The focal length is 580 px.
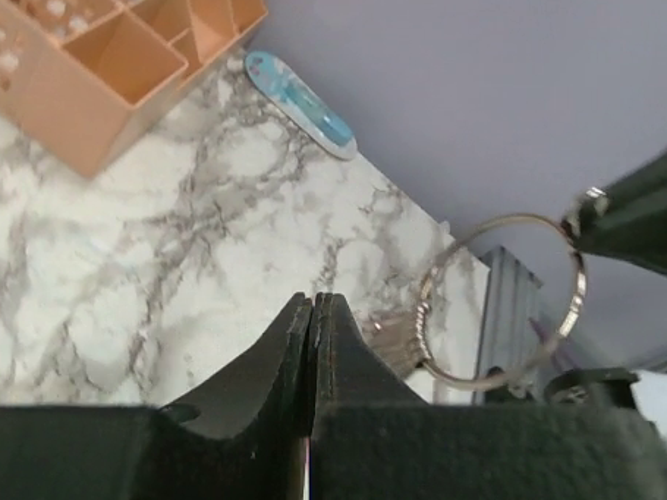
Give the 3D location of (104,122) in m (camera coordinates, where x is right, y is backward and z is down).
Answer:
(-0.160, -0.401, -0.089)

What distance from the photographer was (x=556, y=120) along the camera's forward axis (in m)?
0.652

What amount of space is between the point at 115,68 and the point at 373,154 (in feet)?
1.161

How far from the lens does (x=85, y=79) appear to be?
382mm

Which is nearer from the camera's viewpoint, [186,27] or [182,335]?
[182,335]

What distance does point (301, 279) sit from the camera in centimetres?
53.4

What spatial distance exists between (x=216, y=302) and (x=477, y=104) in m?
0.395

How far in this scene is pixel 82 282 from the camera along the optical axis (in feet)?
1.312

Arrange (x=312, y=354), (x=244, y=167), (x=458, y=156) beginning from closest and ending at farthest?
(x=312, y=354)
(x=244, y=167)
(x=458, y=156)

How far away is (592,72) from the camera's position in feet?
1.988

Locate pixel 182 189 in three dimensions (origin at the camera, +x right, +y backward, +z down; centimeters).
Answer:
(-13.0, -49.8, -5.2)

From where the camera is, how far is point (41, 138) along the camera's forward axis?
429 millimetres

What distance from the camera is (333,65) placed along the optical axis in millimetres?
689

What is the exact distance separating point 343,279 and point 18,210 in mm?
291

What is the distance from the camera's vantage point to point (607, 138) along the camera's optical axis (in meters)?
0.646

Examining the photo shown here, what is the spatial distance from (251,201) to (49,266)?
19.9cm

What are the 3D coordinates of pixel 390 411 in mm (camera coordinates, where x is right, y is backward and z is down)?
(3, -34, 10)

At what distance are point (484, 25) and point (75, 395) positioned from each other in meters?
0.527

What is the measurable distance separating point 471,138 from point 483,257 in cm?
17.3

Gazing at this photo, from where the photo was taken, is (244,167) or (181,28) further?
(244,167)

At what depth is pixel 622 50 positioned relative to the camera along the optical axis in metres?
0.584

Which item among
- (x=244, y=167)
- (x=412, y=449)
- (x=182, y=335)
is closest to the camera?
(x=412, y=449)

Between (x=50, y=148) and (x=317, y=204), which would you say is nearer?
(x=50, y=148)
